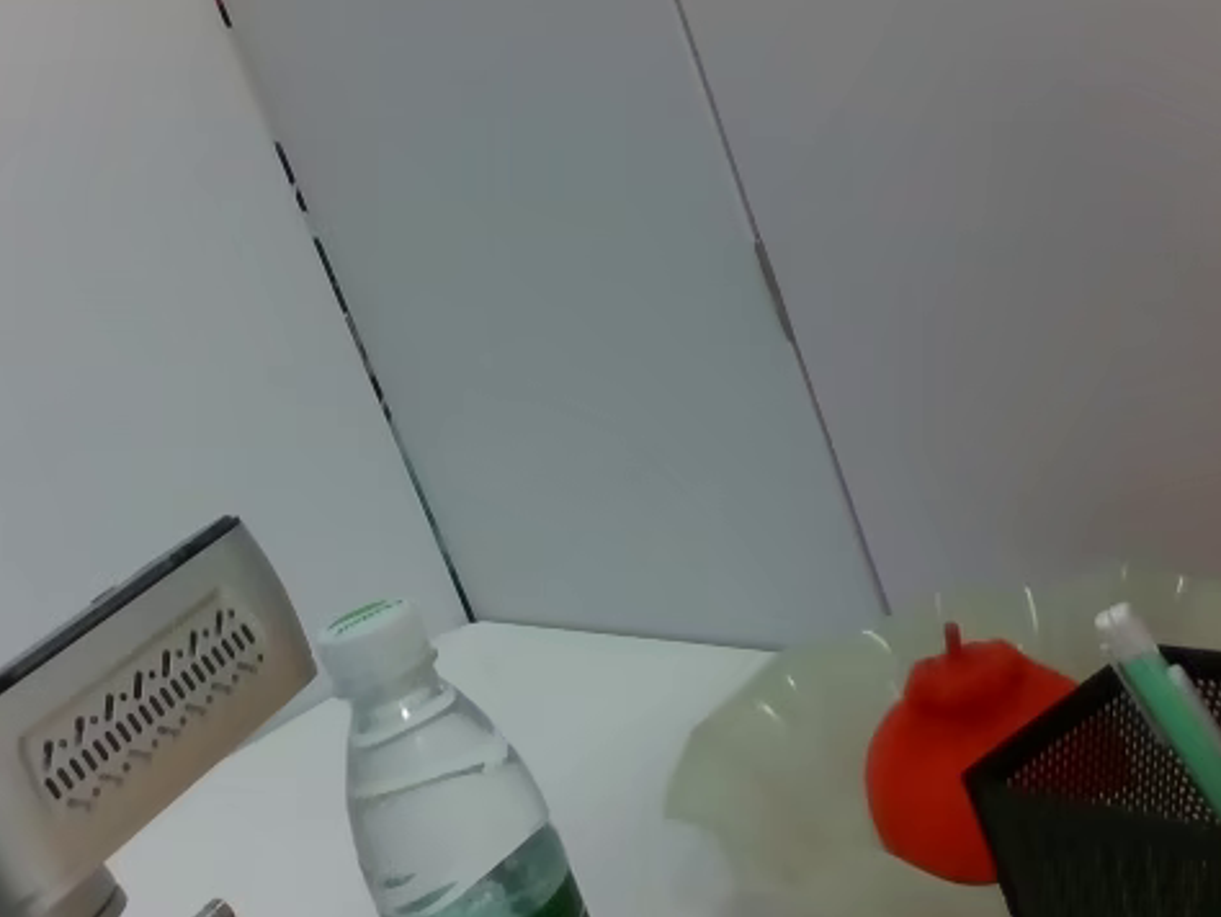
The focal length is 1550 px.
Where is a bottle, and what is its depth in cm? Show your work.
Position in the image: (477, 905)
Edges: (377, 908), (557, 836)
Span in the image = sqrt((557 - 377)**2 + (908 - 836)**2) = 194 px
Physical span ~ 5.8 cm
Depth = focal length * physical span / span in the image = 1550 * 5.8 / 194 = 46.3 cm
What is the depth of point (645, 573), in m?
0.883
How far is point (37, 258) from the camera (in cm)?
94.1
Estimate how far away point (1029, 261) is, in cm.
58.0
